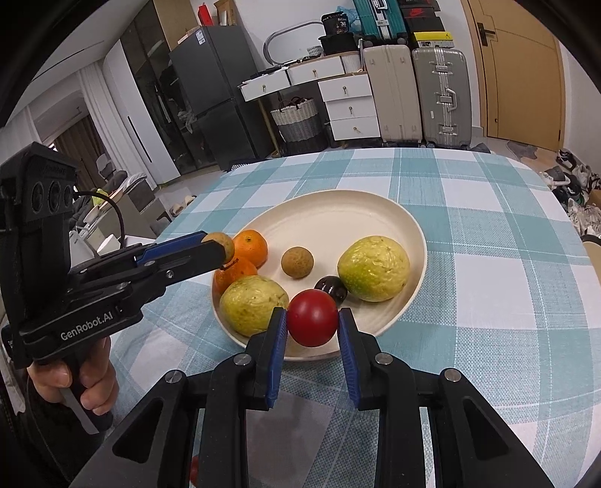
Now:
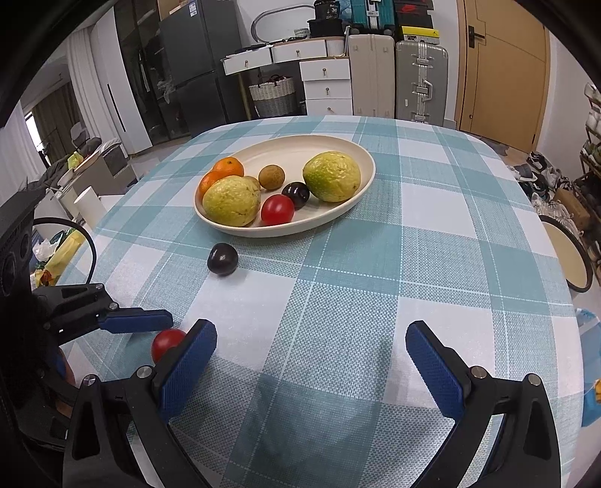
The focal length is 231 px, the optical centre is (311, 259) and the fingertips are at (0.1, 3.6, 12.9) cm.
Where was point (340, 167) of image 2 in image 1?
[386, 267]
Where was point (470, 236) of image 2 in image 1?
[529, 328]
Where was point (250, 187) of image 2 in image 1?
[273, 296]
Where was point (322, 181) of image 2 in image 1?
[363, 286]
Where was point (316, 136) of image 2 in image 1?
[347, 192]
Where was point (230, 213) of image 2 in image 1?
[252, 330]
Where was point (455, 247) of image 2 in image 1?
[512, 348]
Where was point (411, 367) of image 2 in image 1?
out of view
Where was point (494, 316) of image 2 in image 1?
[539, 428]
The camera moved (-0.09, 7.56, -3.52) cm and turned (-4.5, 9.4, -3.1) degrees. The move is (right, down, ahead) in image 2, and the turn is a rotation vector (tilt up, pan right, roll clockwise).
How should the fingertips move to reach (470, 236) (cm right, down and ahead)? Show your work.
In image 1: (529, 328)
Lens distortion: too large to triangulate
Depth by eye ≈ 18.2 cm
Right of the camera ≈ 15.2 cm
Down from the camera ≈ -2.2 cm
Offset = (right, down, depth) - fingertips = (15.2, -2.2, 18.2) - (0.1, 3.6, 12.9) = (15.1, -5.8, 5.3) cm
Between the fingers? no
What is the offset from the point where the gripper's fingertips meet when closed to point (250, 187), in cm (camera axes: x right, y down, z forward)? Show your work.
In image 1: (273, 296)
Lens distortion: small
Without the rotation = (273, 296) rotated by (4.5, -9.4, 3.1) degrees = (232, 276)
Parallax in y = 276 - 187 = 89 px
Pixels from centre = 276 - 259 = 17 px
Depth = (focal length × move down - pixels from centre × move ahead) / parallax = (231 × 7.56 - 17 × (-3.52)) / 89 = (1746.36 - (-59.84)) / 89 = 1806.2 / 89 = 20.3 cm
Right of the camera ≈ -5.7 cm
Down from the camera ≈ -6.7 cm
Offset = (right, down, depth) - fingertips = (-5.7, -6.7, 20.3) - (0.1, 3.6, 12.9) = (-5.8, -10.3, 7.4) cm
Between the fingers? no
